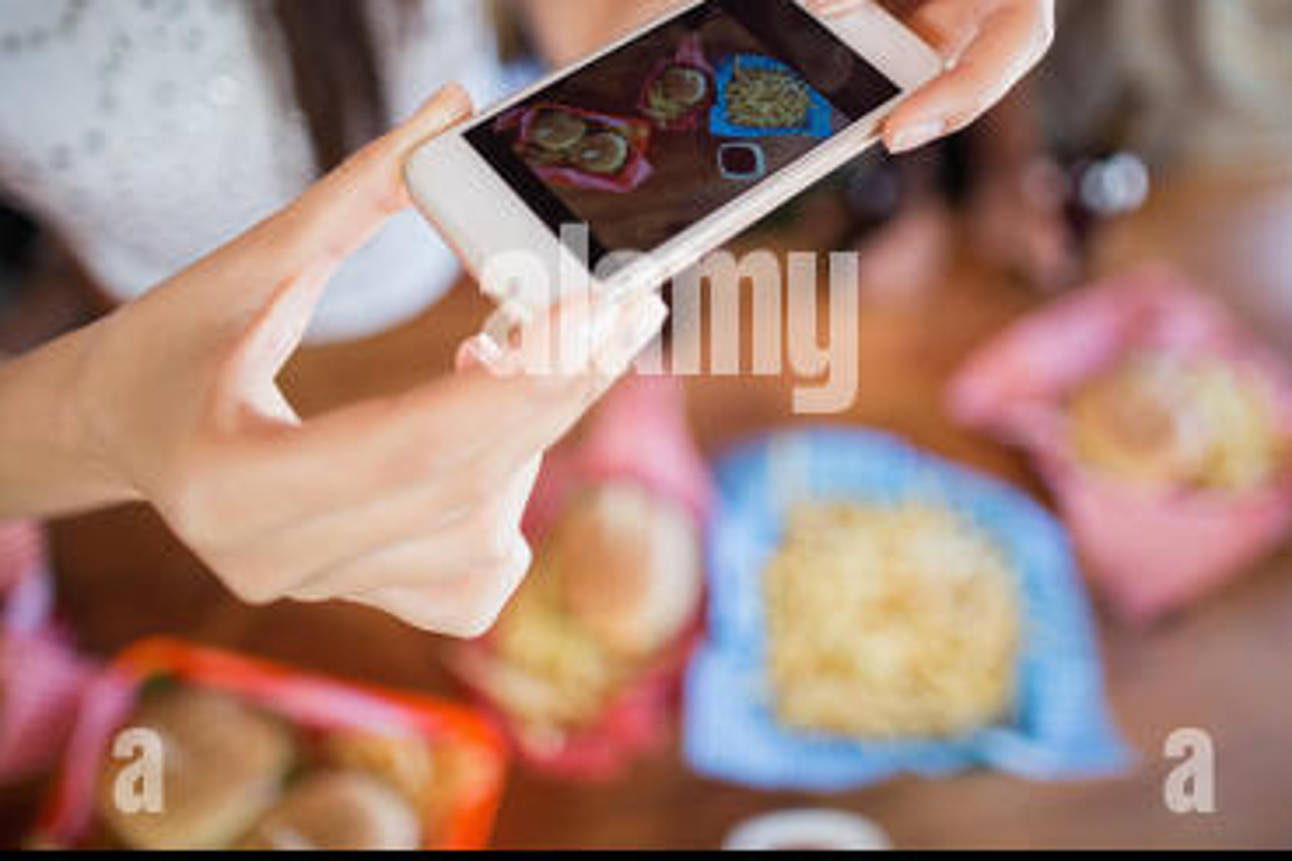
the basket of french fries at (887, 624) depth value: 20 inches
depth difference (the pink checkered paper liner at (1139, 516) farther than the white smartphone at (667, 141)): 10 inches
the basket of french fries at (887, 624) → the pink checkered paper liner at (1139, 516) length: 5 inches
the spot at pixel (1206, 435) to the white smartphone at (667, 141) straight line: 15 inches
